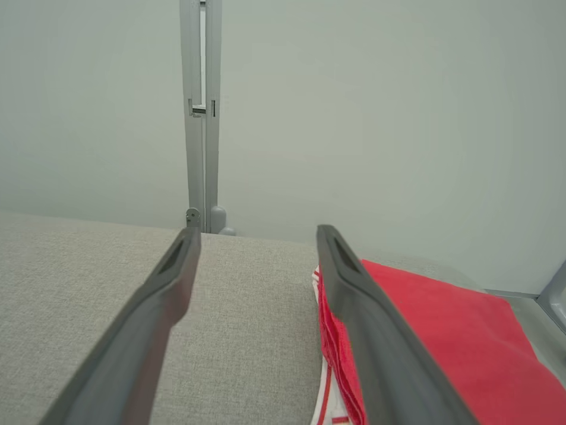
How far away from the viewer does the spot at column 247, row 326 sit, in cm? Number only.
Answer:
28.4
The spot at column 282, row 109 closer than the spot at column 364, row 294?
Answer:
no
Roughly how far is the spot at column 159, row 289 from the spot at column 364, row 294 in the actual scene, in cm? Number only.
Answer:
5.5
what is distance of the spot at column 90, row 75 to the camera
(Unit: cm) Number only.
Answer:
56.3
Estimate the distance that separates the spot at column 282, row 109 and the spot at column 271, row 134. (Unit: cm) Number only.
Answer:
5.7
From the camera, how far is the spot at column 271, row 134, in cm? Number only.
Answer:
65.7
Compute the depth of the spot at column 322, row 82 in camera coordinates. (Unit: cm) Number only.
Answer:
60.9
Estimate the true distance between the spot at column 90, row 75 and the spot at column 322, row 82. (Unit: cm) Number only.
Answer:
48.5
